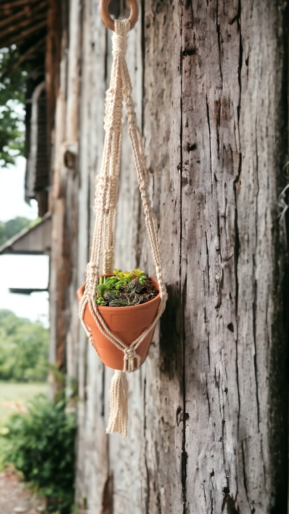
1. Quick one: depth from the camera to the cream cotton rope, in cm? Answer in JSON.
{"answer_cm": 72.5}
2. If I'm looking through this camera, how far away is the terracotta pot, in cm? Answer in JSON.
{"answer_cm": 63.8}
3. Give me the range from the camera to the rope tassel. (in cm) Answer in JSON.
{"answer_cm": 69.3}
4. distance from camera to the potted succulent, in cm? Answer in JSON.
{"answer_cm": 62.9}
